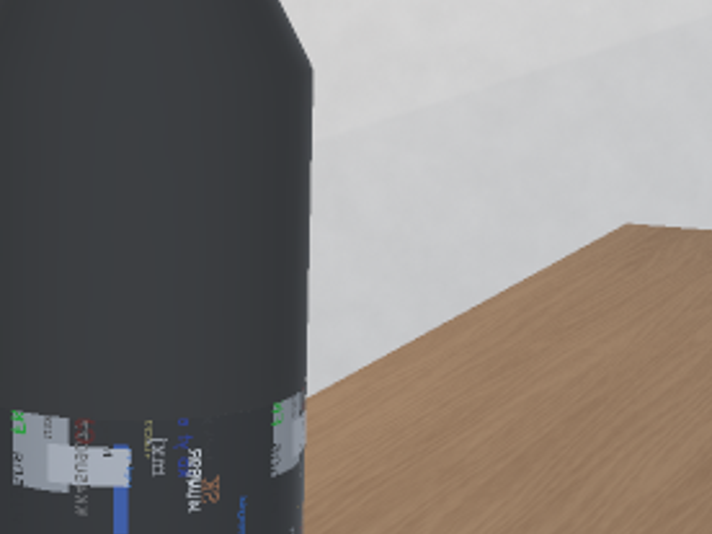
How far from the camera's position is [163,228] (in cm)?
46.1

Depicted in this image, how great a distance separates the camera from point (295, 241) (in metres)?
0.488

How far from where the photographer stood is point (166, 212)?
1.512ft

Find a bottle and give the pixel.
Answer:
[127,287]

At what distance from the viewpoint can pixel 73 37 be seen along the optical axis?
458mm

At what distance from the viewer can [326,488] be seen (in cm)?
96.5
